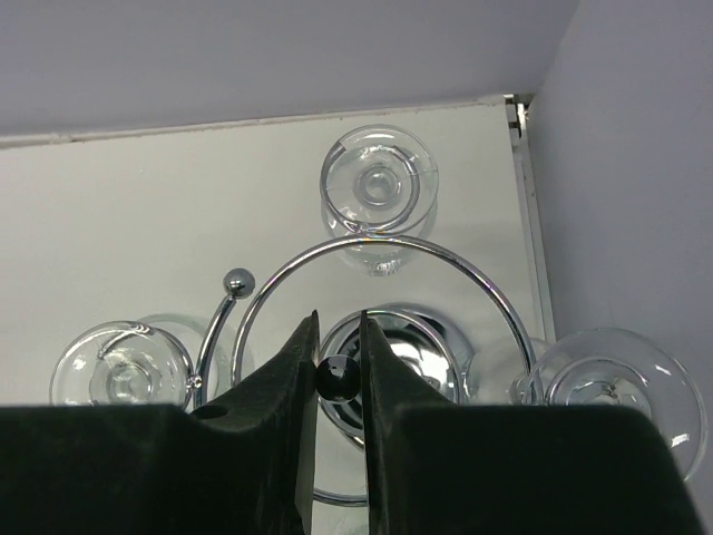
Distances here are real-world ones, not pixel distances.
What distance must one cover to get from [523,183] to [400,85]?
0.541 ft

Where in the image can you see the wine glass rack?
(418, 351)

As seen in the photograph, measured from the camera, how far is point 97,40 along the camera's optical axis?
1.227ft

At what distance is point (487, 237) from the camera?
0.441 metres

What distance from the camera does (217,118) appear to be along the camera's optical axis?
498 mm

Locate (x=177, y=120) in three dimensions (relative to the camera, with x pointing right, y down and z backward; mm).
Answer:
(-209, -171, -499)

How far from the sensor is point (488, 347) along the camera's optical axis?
41.7 cm

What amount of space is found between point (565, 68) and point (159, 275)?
447 mm

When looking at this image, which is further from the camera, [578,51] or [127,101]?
[127,101]

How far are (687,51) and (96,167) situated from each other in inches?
21.67

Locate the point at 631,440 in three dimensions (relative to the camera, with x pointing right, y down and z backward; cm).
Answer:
(2.0, 1.3, -3.2)

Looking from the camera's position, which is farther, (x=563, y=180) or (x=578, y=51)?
(x=563, y=180)

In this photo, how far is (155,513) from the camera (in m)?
0.035

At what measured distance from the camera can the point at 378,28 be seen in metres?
0.372

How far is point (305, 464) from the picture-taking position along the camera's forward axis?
0.316 ft

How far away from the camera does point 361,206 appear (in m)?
0.208

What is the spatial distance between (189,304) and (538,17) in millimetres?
422

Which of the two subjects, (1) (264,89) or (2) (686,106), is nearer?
(2) (686,106)
